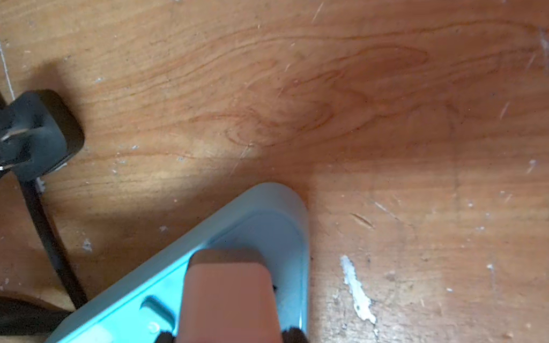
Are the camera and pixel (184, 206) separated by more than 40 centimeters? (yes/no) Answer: no
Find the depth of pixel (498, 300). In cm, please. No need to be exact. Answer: 15 centimeters from the camera.
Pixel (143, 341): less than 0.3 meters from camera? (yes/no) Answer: yes
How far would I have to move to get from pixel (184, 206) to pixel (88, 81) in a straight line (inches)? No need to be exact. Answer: Around 3 inches.
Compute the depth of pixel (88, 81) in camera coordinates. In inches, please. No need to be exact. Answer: The depth is 7 inches.
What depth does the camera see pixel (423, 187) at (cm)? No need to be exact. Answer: It's roughly 14 centimeters from the lens.
